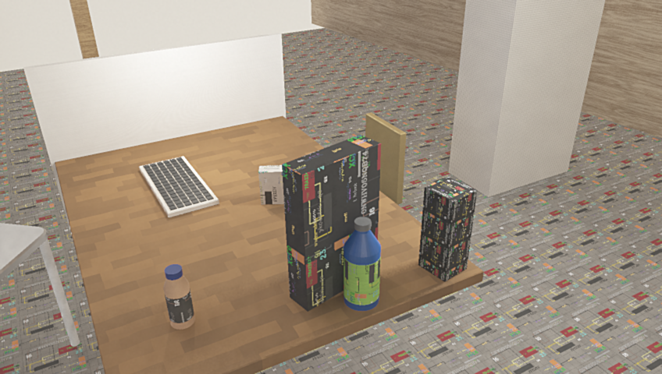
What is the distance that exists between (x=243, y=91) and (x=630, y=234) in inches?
71.10

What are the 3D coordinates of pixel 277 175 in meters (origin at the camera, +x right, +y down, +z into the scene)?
(-0.132, -0.028, 1.364)

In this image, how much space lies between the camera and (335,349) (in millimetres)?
1859

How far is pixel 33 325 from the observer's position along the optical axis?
1978mm

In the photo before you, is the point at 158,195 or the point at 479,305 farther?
the point at 479,305

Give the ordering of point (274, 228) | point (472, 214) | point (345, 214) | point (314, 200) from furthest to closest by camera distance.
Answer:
point (274, 228) > point (472, 214) > point (345, 214) > point (314, 200)

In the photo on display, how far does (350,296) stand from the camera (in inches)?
41.01

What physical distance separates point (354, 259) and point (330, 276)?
0.277ft

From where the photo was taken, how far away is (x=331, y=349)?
1859mm

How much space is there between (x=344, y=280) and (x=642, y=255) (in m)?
1.793

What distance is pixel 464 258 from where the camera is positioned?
1135 mm

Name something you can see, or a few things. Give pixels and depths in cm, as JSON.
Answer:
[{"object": "keyboard", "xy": [178, 186], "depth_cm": 145.8}, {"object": "box", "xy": [327, 213], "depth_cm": 98.5}, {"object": "bottle", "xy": [361, 267], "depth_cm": 100.0}]

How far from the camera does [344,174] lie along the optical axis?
97.8 cm

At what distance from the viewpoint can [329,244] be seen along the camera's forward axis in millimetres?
1019

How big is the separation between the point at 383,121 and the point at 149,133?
1223 mm

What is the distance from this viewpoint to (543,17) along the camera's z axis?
240.0cm

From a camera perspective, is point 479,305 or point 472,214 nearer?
point 472,214

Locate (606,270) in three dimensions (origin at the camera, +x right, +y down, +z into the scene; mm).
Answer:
(1106, 337, 2216)
